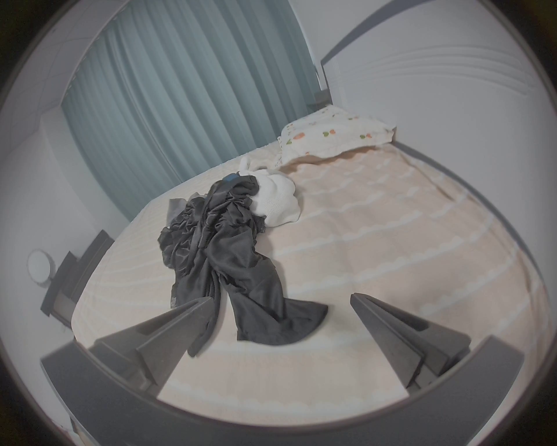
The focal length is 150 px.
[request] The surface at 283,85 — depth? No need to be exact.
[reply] I'd estimate 102 cm.
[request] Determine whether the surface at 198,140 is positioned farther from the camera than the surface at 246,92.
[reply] Yes.
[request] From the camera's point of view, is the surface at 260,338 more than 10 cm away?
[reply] Yes.
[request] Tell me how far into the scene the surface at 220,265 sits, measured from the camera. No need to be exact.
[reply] The depth is 23 cm.
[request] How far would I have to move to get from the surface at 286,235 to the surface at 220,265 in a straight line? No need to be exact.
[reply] Roughly 14 cm.
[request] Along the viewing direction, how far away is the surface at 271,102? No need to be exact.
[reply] Looks like 112 cm.
